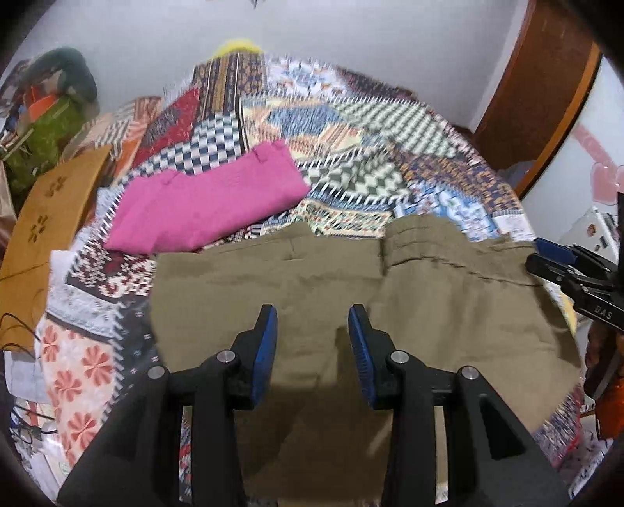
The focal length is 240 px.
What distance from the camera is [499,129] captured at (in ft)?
4.672

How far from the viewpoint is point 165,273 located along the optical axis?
0.466 feet

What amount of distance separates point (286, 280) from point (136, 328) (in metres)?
0.152

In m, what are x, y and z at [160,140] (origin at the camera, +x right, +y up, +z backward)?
(-0.285, 0.206, -0.345)

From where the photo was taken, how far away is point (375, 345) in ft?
0.275

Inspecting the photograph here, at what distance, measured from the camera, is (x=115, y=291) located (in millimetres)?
180

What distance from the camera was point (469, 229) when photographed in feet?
0.916

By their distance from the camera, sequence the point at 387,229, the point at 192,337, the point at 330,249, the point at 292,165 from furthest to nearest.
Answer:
the point at 292,165 > the point at 387,229 > the point at 330,249 > the point at 192,337

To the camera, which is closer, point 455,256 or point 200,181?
point 455,256

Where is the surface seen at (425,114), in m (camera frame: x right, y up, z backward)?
(0.270, 0.330, -0.464)

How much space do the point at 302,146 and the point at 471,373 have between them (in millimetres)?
334

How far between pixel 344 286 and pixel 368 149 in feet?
0.750

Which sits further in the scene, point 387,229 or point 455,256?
point 387,229

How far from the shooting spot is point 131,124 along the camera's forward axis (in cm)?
52.0

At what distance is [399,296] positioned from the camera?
0.144 m

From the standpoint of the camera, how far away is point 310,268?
16.5 cm

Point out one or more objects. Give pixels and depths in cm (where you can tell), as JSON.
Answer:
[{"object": "wooden board", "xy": [47, 218]}, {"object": "folded pink garment", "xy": [207, 207], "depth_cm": 25.1}]

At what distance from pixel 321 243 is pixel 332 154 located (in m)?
0.191
